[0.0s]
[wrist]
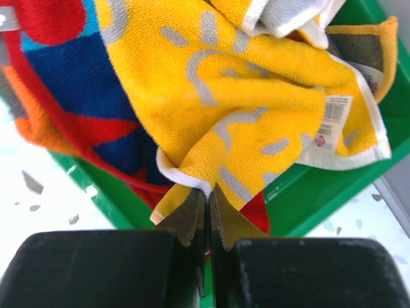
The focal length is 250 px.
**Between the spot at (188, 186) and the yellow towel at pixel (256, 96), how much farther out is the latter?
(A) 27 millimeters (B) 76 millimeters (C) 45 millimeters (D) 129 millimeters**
(A) 27 millimeters

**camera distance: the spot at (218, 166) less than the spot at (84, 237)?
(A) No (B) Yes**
(A) No

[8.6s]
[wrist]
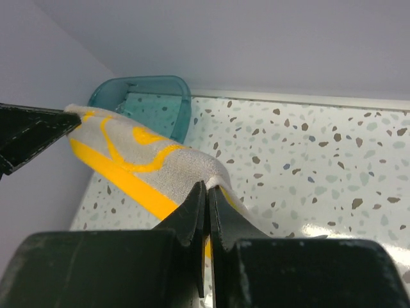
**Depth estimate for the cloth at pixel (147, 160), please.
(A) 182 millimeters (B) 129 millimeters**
(A) 182 millimeters

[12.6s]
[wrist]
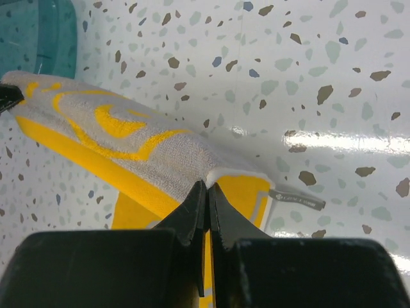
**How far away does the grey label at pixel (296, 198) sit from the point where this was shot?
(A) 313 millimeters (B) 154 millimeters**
(A) 313 millimeters

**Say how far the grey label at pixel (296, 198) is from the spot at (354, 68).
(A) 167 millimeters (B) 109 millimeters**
(A) 167 millimeters

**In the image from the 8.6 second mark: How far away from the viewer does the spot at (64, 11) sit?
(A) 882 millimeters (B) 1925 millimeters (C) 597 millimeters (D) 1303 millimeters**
(C) 597 millimeters

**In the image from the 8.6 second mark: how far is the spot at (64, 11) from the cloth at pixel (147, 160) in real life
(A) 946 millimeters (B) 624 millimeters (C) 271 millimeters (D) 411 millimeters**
(B) 624 millimeters

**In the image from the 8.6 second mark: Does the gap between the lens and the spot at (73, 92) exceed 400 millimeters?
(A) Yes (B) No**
(A) Yes

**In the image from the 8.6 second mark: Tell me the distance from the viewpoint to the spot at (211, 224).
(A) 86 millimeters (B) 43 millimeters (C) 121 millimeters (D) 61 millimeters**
(A) 86 millimeters

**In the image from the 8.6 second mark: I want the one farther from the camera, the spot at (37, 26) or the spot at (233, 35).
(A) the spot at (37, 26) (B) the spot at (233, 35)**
(A) the spot at (37, 26)

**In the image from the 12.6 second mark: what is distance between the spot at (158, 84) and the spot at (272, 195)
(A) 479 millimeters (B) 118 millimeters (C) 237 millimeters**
(C) 237 millimeters

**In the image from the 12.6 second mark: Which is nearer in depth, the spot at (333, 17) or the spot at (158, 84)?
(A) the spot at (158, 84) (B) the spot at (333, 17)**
(B) the spot at (333, 17)

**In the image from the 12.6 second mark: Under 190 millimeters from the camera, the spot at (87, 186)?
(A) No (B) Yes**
(A) No

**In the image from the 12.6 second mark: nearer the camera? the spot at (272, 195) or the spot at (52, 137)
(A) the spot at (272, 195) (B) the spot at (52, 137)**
(B) the spot at (52, 137)

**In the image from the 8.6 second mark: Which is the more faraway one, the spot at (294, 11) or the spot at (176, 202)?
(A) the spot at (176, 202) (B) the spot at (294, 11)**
(B) the spot at (294, 11)

